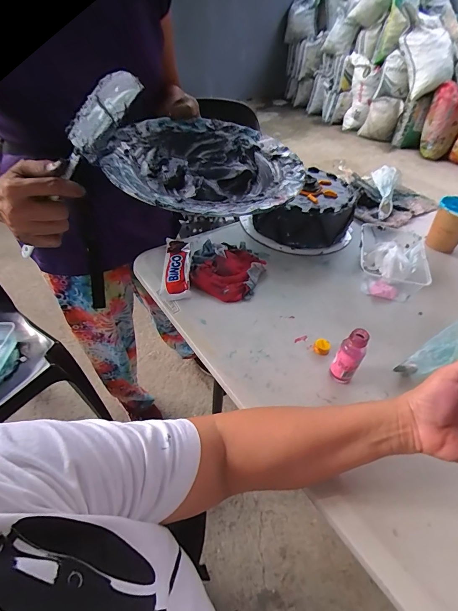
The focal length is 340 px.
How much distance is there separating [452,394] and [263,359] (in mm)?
225

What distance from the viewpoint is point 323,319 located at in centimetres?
53.5

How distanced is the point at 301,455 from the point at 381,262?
42.2 centimetres

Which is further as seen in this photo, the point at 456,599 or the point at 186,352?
the point at 186,352

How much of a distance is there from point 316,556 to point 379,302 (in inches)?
28.74

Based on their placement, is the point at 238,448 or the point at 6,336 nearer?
the point at 238,448

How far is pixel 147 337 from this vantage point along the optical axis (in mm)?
1349

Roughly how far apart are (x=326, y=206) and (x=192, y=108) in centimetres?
31.4

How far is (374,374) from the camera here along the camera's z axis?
46.1cm

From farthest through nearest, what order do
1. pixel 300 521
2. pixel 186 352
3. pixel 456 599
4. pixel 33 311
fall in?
1. pixel 33 311
2. pixel 186 352
3. pixel 300 521
4. pixel 456 599

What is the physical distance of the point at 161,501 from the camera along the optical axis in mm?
281

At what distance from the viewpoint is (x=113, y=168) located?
33.8 centimetres

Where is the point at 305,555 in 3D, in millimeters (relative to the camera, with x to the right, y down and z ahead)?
(201, 660, 886)

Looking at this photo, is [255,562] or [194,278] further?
[255,562]

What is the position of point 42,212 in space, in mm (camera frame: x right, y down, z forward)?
(-185, -93, 333)

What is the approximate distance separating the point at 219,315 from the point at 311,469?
258mm

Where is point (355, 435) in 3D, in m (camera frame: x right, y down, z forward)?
(0.127, 0.130, 0.335)

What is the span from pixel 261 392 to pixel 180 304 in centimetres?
19.7

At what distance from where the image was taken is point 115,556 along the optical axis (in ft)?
0.728

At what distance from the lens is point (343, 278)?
2.027 feet

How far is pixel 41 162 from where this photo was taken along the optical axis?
33.5 cm

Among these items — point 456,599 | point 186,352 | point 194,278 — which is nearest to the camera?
point 456,599

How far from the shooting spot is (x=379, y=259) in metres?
0.625
